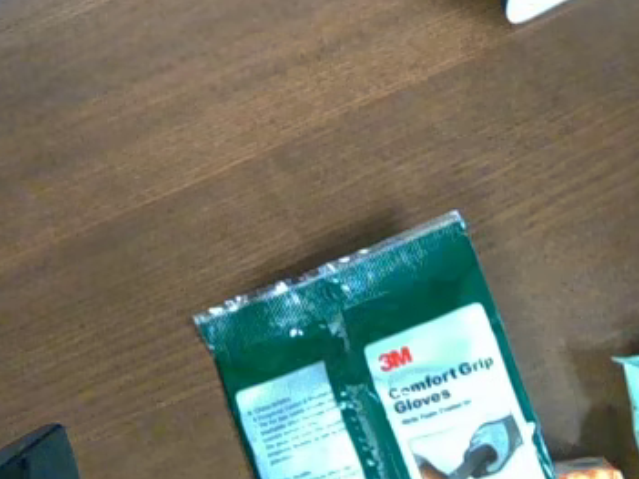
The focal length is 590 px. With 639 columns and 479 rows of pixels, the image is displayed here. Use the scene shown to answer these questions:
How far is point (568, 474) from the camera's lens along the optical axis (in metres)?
0.262

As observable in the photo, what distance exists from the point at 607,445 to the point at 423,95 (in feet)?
0.675

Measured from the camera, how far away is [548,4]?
0.314 meters

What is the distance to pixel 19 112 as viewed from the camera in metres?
0.339

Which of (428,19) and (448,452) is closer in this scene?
(448,452)

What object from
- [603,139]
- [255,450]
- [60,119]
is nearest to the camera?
[255,450]

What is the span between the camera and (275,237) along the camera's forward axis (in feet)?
1.035

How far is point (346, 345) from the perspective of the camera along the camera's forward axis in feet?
0.919

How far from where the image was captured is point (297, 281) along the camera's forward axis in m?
0.290

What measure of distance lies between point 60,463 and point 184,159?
24.7 centimetres

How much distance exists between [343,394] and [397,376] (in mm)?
27

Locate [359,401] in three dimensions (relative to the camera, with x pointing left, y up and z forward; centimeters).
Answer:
(-1.9, -7.6, 27.5)

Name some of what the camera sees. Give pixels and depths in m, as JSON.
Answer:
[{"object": "glove packet", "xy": [414, 399], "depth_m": 0.268}]

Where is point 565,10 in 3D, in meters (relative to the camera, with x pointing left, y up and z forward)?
(-0.138, 0.129, 0.321)

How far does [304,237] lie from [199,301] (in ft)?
0.210

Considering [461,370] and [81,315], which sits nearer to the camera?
[461,370]

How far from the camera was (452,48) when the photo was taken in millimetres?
323

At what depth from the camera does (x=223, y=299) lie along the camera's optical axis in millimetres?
313
